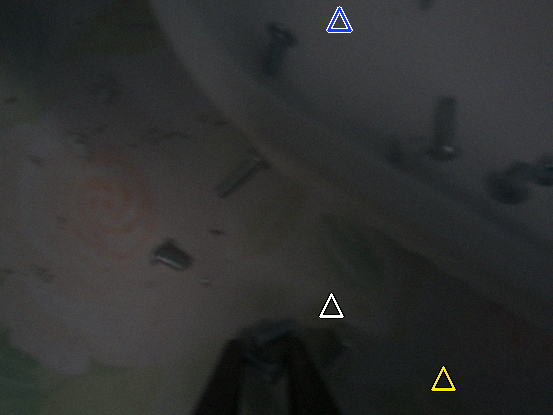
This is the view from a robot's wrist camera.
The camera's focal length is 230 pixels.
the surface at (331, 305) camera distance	0.100 metres.
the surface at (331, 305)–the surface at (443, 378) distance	0.054 metres.
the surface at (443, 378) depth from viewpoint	0.101 metres.
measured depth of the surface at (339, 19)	0.107 metres.
